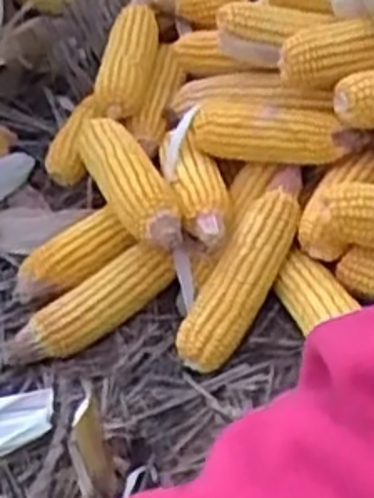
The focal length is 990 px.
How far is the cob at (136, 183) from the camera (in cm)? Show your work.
Opposite edges: (86, 120), (174, 245)
True size ≈ 14.3 cm
Size in pixels = sqrt((174 - 86)^2 + (245 - 120)^2) = 153 px
Distance from the camera = focal length * true size / size in pixels = 990 * 14.3 / 153 = 92.5 cm
